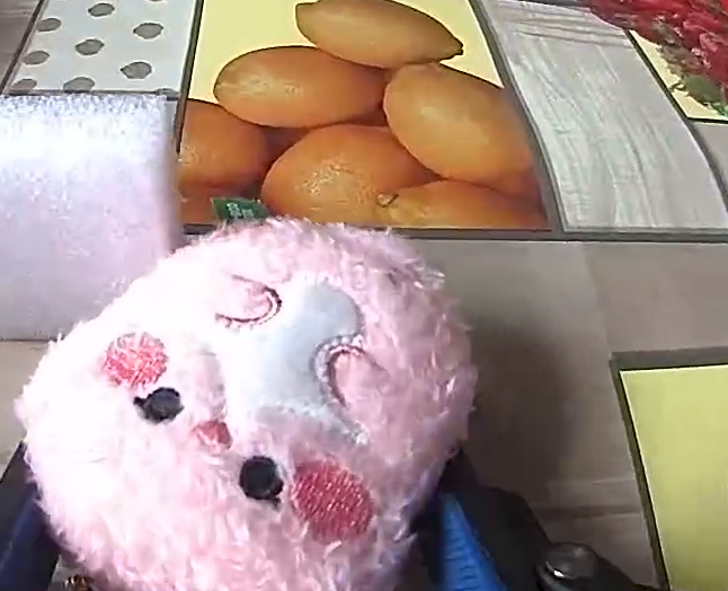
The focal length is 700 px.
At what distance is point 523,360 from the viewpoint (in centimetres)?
14.1

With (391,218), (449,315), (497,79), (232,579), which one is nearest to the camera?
(232,579)

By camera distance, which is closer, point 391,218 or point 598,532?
point 598,532

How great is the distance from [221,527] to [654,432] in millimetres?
94

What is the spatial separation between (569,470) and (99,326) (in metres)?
0.09

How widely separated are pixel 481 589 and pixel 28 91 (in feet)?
0.55

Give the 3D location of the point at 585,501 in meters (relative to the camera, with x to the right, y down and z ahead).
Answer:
(0.043, 0.039, 0.123)

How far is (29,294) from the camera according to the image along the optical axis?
112 mm

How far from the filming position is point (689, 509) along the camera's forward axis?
124mm

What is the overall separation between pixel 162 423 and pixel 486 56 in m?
0.16

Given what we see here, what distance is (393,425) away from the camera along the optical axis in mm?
93

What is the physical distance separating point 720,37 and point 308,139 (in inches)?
7.11

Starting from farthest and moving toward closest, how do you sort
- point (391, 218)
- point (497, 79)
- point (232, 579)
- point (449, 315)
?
point (497, 79) → point (391, 218) → point (449, 315) → point (232, 579)

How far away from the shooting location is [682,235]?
168mm

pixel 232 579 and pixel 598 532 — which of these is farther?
pixel 598 532

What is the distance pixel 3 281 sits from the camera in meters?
0.11

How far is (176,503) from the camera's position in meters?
0.08

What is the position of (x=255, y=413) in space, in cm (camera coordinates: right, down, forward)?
(-1.3, 1.5, 8.6)

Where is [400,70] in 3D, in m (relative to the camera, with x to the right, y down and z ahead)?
(0.012, -0.064, 0.194)

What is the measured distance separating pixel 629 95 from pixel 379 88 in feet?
0.27

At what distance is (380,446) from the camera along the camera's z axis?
92 mm

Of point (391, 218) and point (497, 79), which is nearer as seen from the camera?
point (391, 218)

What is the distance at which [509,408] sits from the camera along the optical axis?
134 mm
